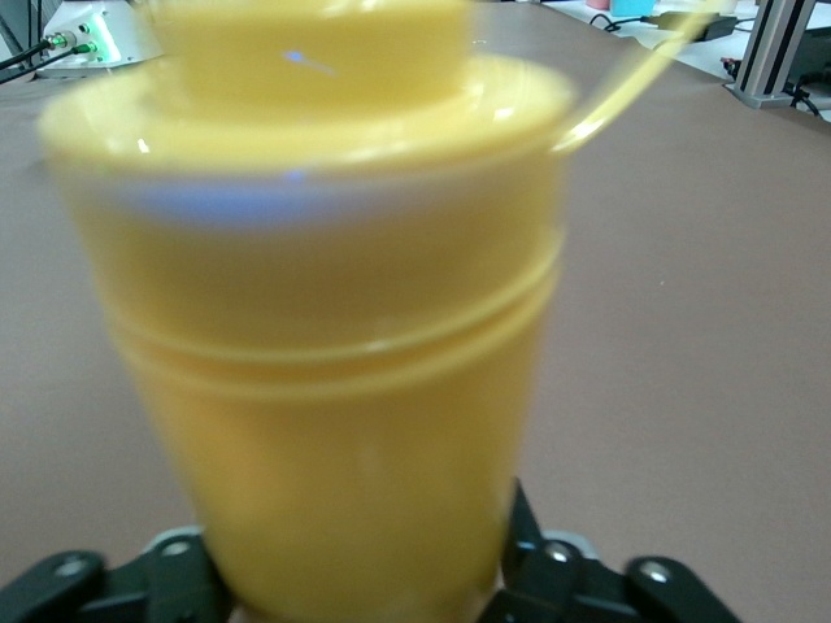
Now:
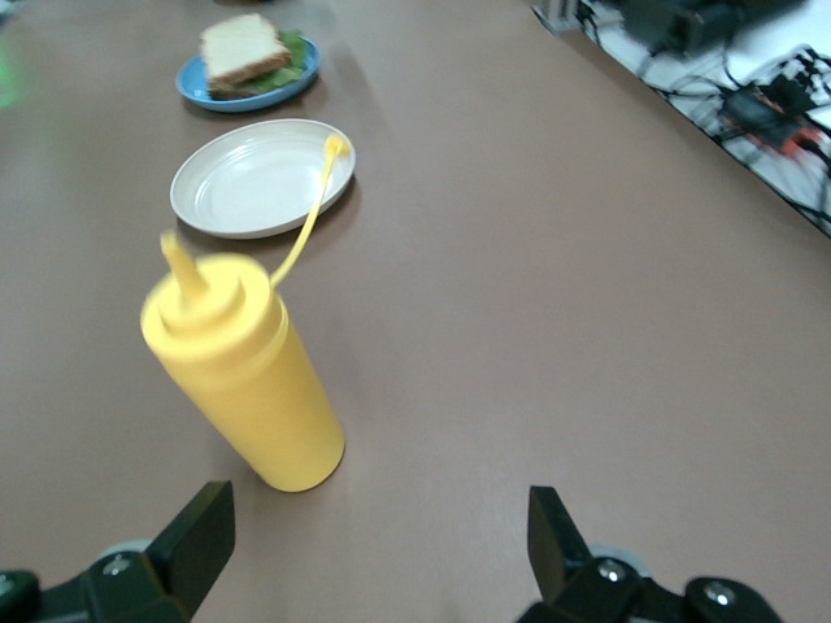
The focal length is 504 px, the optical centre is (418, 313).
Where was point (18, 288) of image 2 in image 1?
[34, 268]
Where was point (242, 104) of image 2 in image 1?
hidden
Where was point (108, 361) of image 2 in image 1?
[96, 382]
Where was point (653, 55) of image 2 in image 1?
out of view
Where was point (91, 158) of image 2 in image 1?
hidden
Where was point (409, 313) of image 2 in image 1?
[620, 400]
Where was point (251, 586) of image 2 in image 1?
out of view
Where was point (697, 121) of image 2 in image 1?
out of view
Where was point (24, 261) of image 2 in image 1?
[59, 241]
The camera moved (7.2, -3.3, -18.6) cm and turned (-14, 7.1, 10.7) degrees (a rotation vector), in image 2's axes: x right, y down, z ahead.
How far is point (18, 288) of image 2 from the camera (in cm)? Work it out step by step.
Match in image 1: (34, 268)
Lens distortion: small
Corrected for the turn = (34, 268) rotated by (14, -7.1, -10.7) degrees = (-108, 218)
Parallax in x = -108 - 18 = -126 px
Pixels from centre = -108 - 418 = -526 px
Depth = (focal length · move right - pixels from centre · move ahead) / parallax = (504 · 7.2 - (-526) · (-18.6)) / (-126) = (3628.8 - 9783.6) / (-126) = -6154.8 / (-126) = 48.8 cm
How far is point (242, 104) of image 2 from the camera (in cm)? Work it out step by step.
Match in image 1: hidden, so can't triangulate
Estimated depth ≈ 64.8 cm
